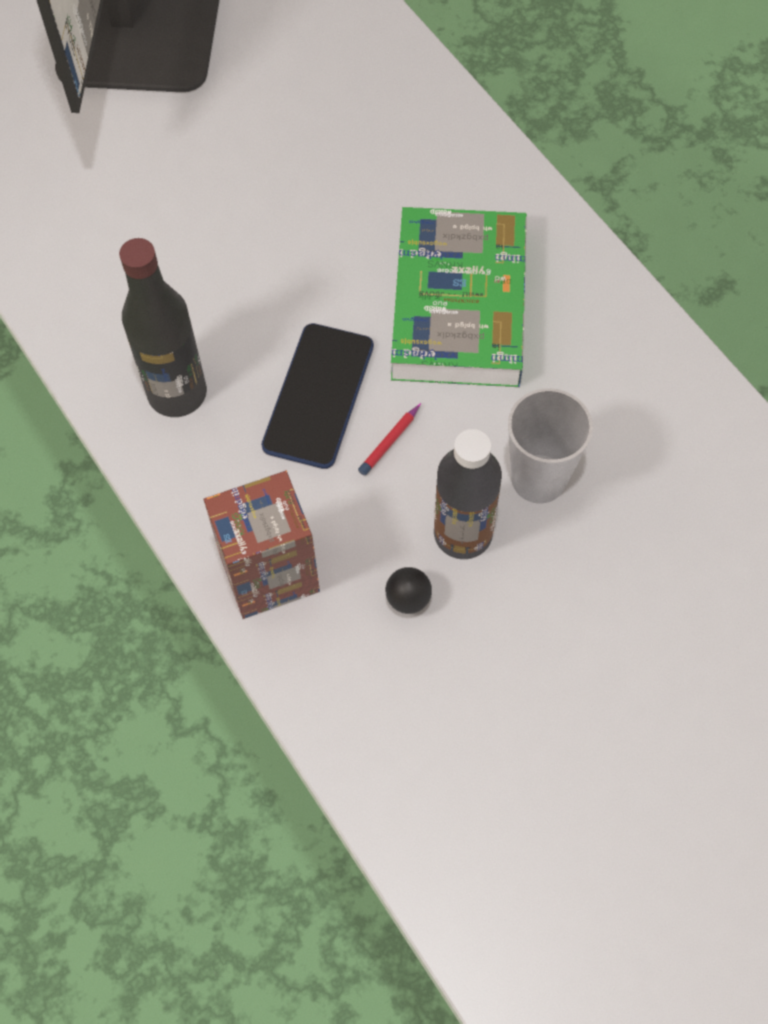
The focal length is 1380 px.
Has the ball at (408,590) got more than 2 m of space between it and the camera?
no

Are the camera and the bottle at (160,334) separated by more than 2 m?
no

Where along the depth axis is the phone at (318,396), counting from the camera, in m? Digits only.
1.35

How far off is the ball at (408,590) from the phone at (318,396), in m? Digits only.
0.24

